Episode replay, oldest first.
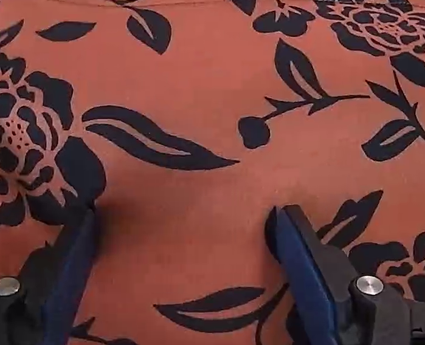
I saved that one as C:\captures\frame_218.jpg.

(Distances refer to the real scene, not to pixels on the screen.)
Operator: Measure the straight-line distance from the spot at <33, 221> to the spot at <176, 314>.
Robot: 2.2 inches
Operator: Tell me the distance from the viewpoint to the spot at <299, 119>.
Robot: 4.9 inches
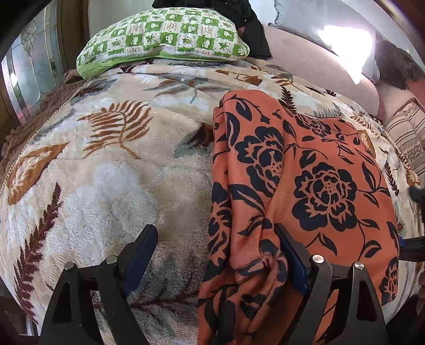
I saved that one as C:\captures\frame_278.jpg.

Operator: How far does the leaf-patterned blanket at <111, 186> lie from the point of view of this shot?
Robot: 5.2 inches
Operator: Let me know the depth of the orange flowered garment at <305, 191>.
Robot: 4.9 inches
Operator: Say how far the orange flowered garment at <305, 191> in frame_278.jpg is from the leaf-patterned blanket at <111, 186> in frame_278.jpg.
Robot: 6.9 inches
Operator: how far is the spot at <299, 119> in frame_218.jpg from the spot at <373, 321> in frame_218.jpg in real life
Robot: 2.9 inches
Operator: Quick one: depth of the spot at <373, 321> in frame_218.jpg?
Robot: 2.7 inches
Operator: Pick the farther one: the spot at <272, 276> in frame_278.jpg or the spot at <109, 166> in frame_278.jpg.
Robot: the spot at <109, 166> in frame_278.jpg
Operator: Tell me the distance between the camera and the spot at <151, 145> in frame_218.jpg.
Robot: 4.8 inches
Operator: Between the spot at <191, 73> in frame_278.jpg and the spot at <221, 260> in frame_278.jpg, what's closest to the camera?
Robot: the spot at <221, 260> in frame_278.jpg
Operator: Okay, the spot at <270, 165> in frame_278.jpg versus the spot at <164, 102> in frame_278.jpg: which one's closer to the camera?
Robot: the spot at <270, 165> in frame_278.jpg
